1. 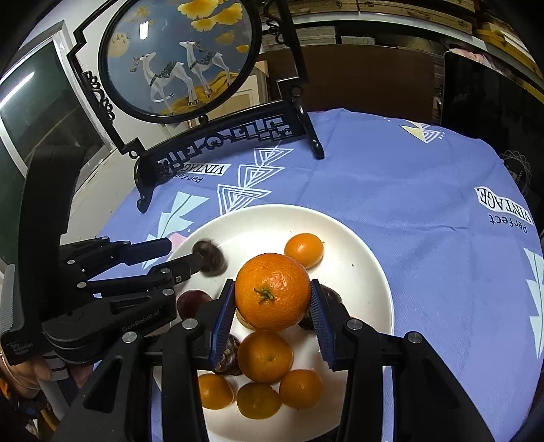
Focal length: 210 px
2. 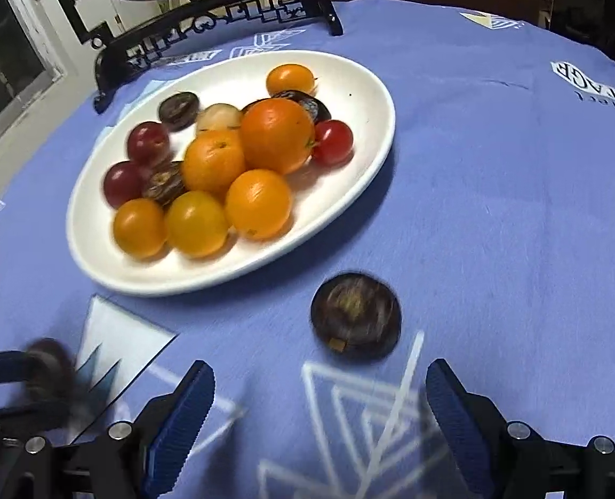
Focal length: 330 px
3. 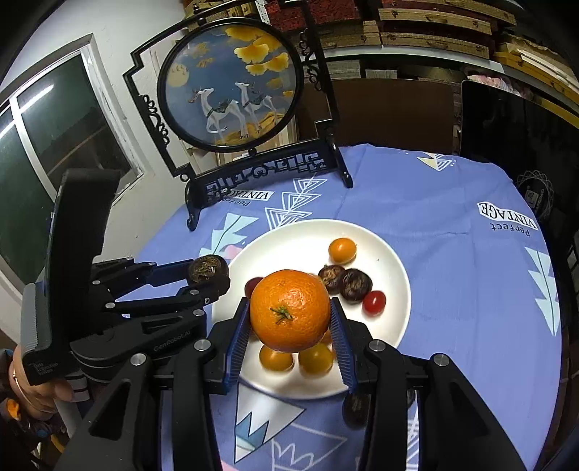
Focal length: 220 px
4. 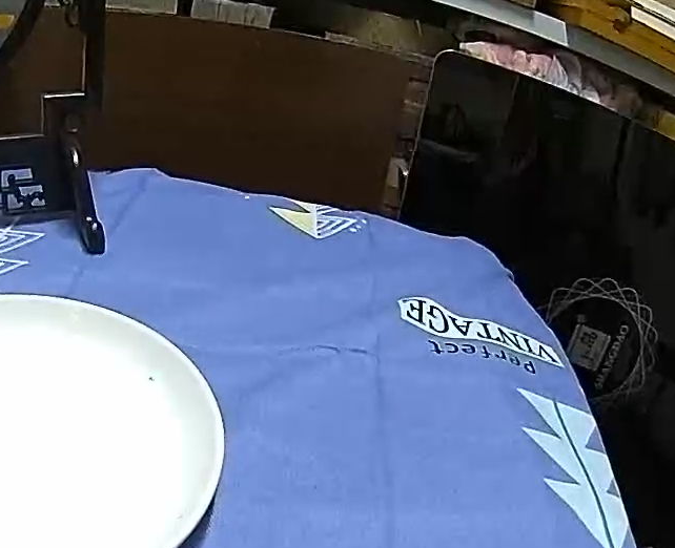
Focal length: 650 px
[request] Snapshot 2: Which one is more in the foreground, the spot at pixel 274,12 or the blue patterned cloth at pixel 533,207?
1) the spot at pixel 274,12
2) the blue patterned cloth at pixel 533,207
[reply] 2
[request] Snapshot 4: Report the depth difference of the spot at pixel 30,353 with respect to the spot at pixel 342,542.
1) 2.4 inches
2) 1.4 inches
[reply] 1
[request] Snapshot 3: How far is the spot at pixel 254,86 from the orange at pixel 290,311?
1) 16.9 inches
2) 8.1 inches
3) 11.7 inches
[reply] 1
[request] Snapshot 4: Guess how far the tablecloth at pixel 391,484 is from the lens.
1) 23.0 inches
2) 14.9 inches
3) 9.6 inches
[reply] 2
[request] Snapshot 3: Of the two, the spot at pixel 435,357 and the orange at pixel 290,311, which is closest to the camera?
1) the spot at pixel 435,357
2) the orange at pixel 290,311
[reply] 1
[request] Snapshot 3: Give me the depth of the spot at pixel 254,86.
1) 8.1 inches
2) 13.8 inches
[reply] 2
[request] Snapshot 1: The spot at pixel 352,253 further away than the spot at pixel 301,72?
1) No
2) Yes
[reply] 1
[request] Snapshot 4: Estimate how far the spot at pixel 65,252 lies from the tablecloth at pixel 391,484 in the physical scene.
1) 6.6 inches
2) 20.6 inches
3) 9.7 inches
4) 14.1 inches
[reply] 4
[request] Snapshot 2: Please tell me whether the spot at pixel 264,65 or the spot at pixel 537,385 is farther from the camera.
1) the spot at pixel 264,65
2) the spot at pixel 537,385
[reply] 1
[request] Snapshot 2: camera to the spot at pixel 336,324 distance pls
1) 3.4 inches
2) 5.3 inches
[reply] 2
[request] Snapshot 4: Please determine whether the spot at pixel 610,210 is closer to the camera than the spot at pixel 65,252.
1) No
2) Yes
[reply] 1
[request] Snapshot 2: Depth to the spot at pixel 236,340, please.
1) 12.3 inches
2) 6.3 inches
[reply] 2
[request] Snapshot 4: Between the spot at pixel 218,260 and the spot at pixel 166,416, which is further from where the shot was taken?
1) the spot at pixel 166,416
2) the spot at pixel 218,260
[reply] 2
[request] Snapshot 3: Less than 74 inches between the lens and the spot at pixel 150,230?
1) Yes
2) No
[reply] 1
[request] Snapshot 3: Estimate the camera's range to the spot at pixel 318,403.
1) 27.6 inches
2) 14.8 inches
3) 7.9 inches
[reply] 3
